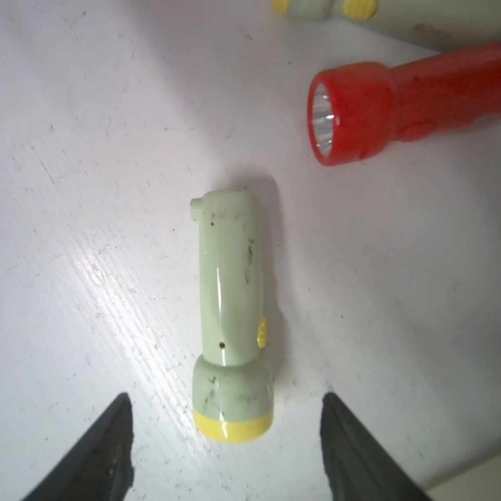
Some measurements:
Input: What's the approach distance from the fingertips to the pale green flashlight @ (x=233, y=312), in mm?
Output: I'd say 57 millimetres.
